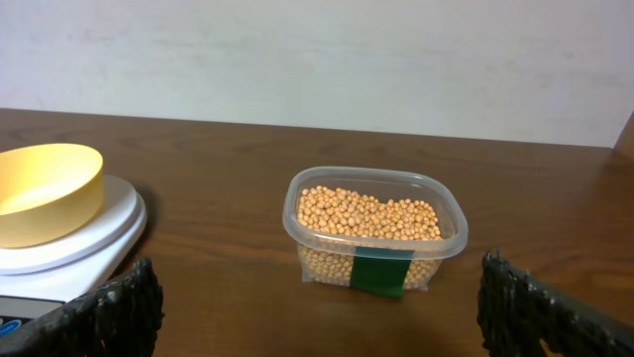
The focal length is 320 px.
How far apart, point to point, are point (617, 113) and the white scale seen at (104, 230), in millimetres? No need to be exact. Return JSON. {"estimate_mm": 824}
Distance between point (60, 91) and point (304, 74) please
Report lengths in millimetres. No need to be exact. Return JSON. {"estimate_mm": 464}
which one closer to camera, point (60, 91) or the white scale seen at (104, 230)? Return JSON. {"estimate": "white scale seen at (104, 230)"}
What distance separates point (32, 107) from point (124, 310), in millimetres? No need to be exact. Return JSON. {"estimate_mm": 761}
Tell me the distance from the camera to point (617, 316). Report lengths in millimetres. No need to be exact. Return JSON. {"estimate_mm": 278}
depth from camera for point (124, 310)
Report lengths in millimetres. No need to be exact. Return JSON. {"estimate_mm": 77}
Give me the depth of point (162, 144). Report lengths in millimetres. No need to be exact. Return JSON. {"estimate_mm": 541}
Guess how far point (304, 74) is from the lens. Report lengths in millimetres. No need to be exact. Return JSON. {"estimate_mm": 572}
